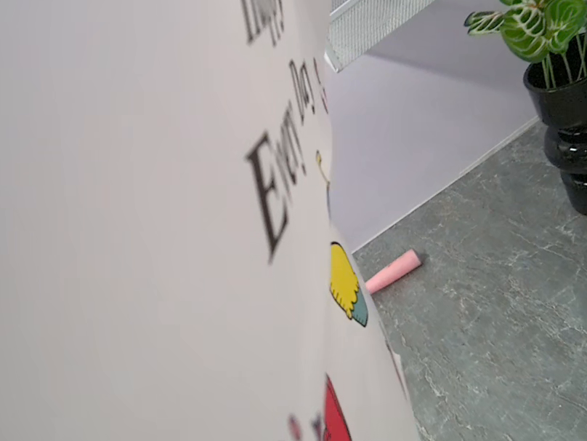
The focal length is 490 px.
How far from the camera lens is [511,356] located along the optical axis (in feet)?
1.708

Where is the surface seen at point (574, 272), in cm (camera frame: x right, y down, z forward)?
(31.8, 5.5, 54.6)

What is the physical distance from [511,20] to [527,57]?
0.035 meters

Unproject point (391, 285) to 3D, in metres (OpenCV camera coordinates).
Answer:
(0.144, 0.089, 0.706)

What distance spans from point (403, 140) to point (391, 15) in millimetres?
234

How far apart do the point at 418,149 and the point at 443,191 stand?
7.5cm

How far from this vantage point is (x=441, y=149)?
30.76 inches

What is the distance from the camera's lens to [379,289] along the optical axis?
71.1 centimetres

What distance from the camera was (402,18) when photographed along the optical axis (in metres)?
0.570

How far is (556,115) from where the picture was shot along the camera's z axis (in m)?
0.515

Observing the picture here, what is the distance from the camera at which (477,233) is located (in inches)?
26.58

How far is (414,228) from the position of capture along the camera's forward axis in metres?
0.760

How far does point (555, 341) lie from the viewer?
503 millimetres

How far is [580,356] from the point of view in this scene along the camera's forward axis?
1.562ft

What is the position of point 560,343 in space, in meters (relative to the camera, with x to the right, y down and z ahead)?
(0.276, 0.119, 0.498)
